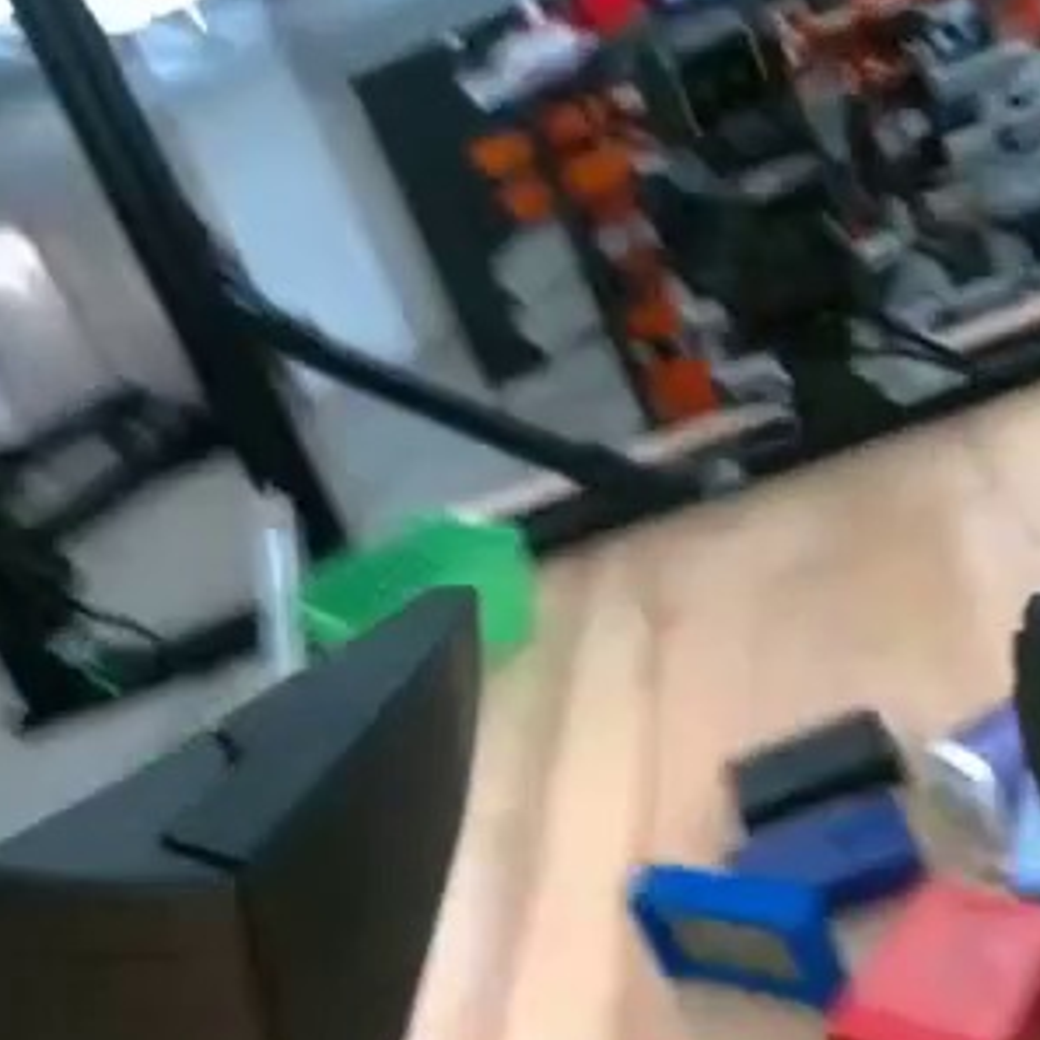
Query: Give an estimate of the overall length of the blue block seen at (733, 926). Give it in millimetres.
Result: 63 mm
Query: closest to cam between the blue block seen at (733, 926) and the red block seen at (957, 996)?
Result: the red block
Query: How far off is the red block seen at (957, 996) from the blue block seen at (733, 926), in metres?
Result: 0.073 m
